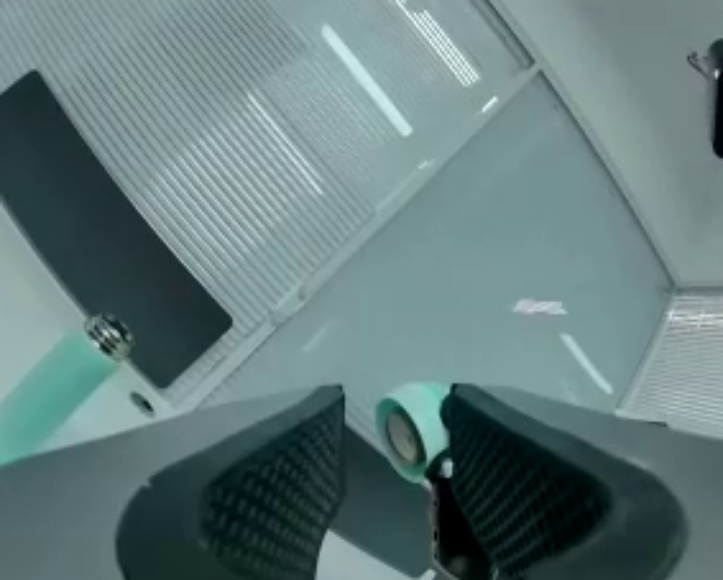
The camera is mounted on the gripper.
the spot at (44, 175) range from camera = 74.7 cm.
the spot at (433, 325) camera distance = 109.1 cm.
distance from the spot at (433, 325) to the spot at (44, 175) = 105.6 cm.
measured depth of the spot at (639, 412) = 133.8 cm.
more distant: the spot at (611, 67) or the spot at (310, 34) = The spot at (611, 67).
